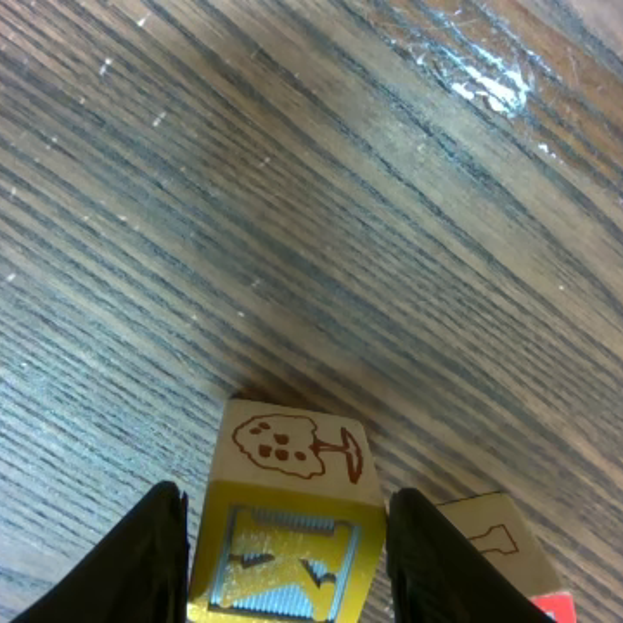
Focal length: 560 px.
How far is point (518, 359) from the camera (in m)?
0.119
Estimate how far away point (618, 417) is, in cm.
12.4
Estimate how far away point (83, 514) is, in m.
0.125
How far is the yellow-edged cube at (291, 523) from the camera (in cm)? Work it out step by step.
Real size ≈ 3.0 cm
Opposite edges: (205, 508), (382, 539)
Size in pixels = √((382 − 205)² + (539 − 508)²) = 180 px
Depth = focal length × real size ÷ size in pixels = 560 × 3.0 ÷ 180 = 9.3 cm
